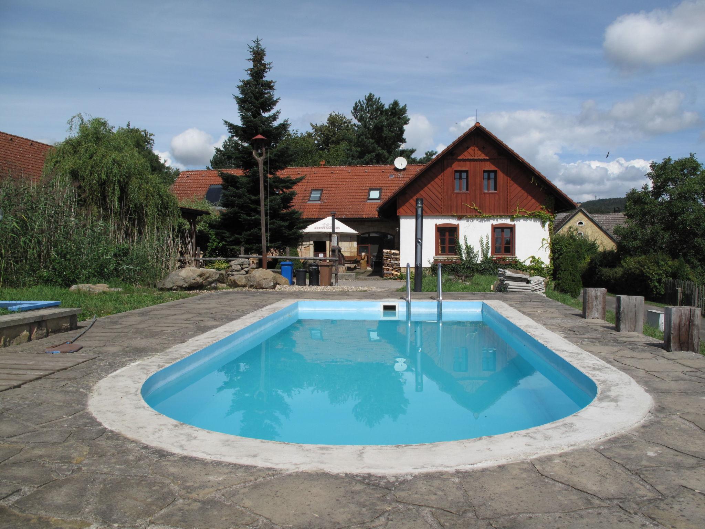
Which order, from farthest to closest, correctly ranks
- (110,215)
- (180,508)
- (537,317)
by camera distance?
(110,215), (537,317), (180,508)

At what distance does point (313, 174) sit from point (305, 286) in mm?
13044

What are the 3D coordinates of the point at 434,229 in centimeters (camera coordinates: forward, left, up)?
(2062, -339, 142)

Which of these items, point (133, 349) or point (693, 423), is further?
point (133, 349)

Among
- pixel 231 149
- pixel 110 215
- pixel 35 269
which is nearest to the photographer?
pixel 35 269

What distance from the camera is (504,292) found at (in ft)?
46.3

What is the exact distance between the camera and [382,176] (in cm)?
2627

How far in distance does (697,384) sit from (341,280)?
48.6 feet

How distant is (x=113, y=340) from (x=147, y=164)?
33.1 feet

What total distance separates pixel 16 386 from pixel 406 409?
352 cm

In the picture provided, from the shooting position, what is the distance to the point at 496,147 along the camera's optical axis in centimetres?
2030

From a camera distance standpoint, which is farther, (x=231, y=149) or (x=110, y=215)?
(x=231, y=149)

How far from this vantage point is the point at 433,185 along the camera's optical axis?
2070cm

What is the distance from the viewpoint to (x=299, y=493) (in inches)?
95.4

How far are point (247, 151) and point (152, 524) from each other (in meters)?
18.2

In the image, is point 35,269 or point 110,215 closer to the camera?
point 35,269

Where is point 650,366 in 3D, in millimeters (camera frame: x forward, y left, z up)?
(5094, -3020, -1036)

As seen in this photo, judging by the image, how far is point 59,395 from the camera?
159 inches

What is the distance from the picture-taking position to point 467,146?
20422 millimetres

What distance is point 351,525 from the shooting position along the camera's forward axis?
2.13 metres

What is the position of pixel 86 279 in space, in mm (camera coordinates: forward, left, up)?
(11477, 6072, -334)

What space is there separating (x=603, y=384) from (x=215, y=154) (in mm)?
52678

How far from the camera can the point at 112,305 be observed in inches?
359
